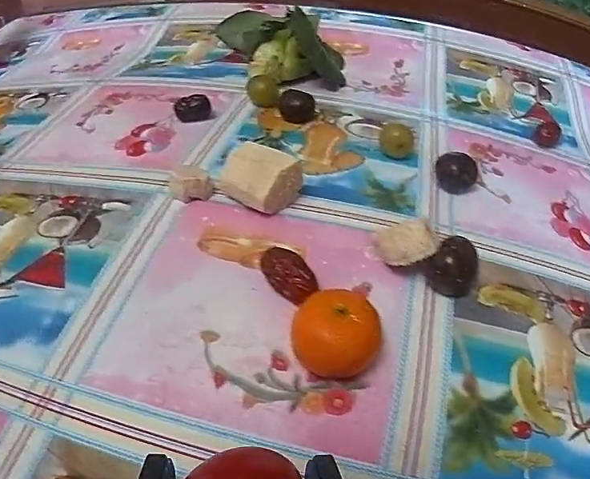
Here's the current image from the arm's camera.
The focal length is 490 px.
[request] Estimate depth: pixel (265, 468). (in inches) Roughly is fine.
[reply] ~4 inches
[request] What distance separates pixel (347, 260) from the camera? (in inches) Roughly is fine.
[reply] ~10 inches
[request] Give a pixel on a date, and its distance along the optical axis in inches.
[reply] (290, 273), 8 inches
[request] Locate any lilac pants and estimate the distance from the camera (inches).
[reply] no lilac pants visible
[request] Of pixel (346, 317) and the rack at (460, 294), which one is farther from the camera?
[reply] not in frame
